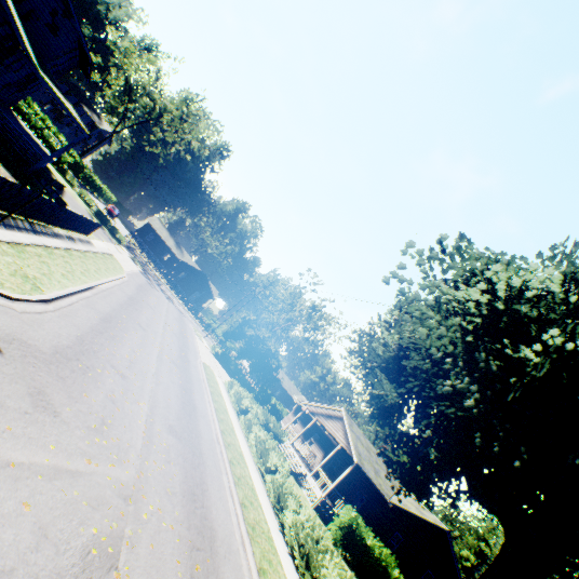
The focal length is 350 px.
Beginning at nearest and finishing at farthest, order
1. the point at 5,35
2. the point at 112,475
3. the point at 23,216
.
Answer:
the point at 112,475, the point at 23,216, the point at 5,35

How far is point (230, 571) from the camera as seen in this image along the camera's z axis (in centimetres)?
816

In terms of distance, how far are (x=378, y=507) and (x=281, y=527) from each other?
16993mm

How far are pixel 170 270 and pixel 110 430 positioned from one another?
219ft

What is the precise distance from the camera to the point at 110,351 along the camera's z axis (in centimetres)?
1149

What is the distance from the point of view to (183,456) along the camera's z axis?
10.6 metres

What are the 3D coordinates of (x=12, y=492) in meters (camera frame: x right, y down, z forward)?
(-3.68, 2.68, 4.47)

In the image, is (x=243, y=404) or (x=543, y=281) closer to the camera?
(x=543, y=281)

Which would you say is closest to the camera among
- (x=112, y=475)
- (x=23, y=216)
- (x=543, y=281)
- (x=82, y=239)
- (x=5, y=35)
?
(x=112, y=475)

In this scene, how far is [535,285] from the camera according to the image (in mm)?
10734

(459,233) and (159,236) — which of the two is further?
(159,236)

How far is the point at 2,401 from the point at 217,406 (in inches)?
620

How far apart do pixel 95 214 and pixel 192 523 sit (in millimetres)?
37561

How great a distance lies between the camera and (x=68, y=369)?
806cm

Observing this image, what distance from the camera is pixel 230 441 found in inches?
669

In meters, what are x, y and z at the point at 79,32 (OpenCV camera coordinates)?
(-14.31, -17.43, 22.78)

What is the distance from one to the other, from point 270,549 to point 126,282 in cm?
1926

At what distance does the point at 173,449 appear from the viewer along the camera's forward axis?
33.6 ft

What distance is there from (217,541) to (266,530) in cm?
420

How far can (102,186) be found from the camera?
5905 centimetres

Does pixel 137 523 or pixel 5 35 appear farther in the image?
pixel 5 35

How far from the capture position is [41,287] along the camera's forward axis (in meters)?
9.85

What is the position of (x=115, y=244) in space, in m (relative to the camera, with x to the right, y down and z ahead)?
(-17.49, -4.49, 33.83)
